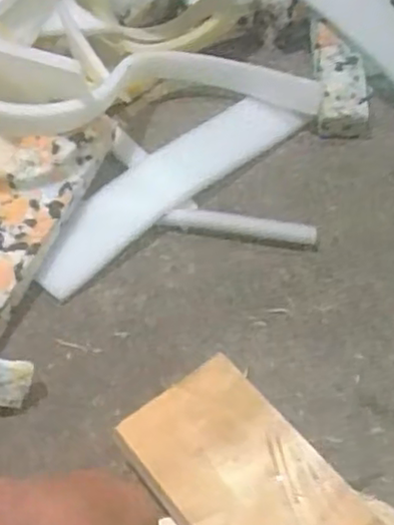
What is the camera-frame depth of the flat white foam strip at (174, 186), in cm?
63.5
